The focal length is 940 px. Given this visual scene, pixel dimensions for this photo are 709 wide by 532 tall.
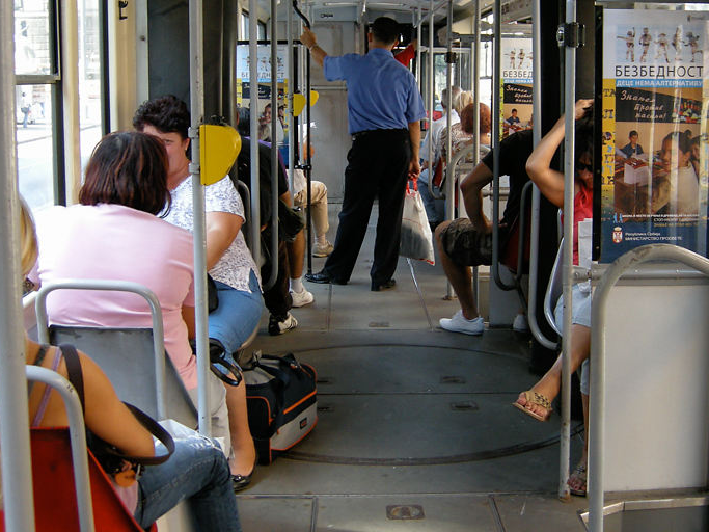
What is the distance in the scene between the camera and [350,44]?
12.9 m

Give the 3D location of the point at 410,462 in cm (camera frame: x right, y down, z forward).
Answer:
(24, 82, 399)

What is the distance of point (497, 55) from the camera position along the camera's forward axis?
5611 mm

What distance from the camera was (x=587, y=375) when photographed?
362cm

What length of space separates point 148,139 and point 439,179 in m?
6.67

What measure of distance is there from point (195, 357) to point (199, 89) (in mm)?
1035

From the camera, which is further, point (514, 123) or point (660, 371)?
point (514, 123)

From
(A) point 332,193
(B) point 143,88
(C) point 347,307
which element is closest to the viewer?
(B) point 143,88

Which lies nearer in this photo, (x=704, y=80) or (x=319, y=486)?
(x=704, y=80)

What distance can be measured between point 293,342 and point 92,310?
273 centimetres

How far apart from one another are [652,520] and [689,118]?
4.71 ft

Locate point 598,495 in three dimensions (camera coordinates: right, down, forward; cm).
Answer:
(72, 67, 278)

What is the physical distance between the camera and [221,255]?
380 cm

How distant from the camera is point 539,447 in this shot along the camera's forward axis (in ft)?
13.5

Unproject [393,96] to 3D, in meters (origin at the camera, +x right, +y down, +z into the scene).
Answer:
(0.29, -1.26, 6.94)

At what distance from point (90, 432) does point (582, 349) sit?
2231mm

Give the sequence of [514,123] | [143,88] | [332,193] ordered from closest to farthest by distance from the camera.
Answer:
[143,88]
[514,123]
[332,193]

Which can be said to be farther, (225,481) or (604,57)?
(604,57)

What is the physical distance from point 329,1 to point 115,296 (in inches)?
351

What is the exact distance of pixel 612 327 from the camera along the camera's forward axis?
10.4ft

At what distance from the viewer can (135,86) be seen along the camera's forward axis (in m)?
4.93

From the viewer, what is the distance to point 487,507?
3.57m

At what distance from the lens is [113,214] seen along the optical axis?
3133 mm
